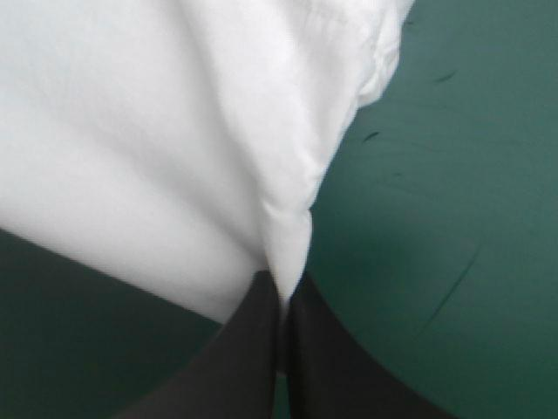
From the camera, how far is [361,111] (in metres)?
0.148

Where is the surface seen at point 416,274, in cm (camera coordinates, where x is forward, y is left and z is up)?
(15.4, -4.9, -3.0)

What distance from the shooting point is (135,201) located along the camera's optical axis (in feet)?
0.492

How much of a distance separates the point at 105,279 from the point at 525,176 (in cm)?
15.3

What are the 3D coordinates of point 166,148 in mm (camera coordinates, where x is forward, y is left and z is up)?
(146, 38, 14)

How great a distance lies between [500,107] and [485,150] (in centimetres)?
1.5

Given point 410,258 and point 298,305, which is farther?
point 410,258

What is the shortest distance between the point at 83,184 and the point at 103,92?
1.27 inches

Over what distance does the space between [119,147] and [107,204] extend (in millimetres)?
21

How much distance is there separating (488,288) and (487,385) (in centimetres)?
3.6

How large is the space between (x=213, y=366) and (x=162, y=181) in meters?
0.086

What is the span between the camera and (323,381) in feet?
0.229

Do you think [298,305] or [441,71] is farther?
[441,71]

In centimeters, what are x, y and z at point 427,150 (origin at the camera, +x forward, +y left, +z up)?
(14.9, -5.1, 1.3)

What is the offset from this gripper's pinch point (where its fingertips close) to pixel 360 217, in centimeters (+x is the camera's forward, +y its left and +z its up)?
(3.0, -2.8, 2.2)

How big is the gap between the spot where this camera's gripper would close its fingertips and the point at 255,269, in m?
0.026

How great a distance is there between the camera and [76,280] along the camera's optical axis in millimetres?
161

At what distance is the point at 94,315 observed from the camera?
16.3 centimetres

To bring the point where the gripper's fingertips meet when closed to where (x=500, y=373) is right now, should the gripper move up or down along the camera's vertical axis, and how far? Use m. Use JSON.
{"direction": "down", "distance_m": 0.034}

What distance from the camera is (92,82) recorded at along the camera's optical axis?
0.480ft

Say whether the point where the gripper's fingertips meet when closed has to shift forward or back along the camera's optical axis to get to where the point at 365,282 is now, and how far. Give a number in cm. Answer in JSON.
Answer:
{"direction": "forward", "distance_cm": 3.2}

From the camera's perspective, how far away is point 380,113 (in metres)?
0.148

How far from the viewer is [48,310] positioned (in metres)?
0.163

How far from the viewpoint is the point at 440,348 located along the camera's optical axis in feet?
0.512
